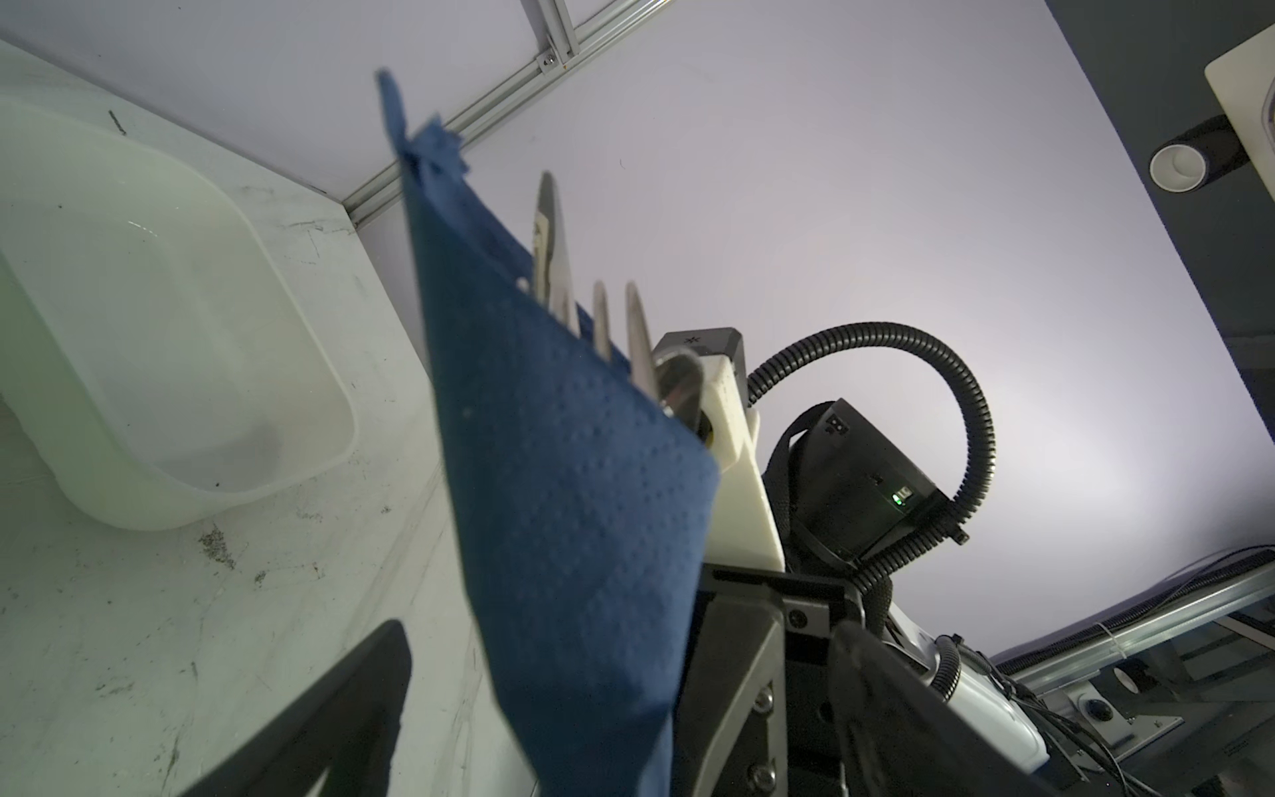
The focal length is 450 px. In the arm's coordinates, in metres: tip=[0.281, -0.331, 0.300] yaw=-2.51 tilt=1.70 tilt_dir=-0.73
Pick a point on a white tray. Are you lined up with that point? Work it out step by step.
White tray: at (173, 311)
Going straight down, the gripper lands: below the picture
Error right in the picture ≈ -0.226 m
Error up in the picture ≈ 0.276 m
Picture right, in the arm's axes = (cos(yaw), sin(yaw)) = (cos(-2.51), sin(-2.51)) = (-0.807, -0.590)
Picture up, in the arm's axes = (-sin(yaw), cos(yaw)) = (0.590, -0.807)
Move = error right × picture right + error up × picture up = -0.226 × (-0.807, -0.590) + 0.276 × (0.590, -0.807) = (0.345, -0.089) m
New position = tip + move = (0.281, -0.331) + (0.345, -0.089) = (0.626, -0.420) m
Length of the move = √(0.345² + (-0.089)²) = 0.356 m
Lined up (within 0.02 m)? 0.356 ≥ 0.02, so no
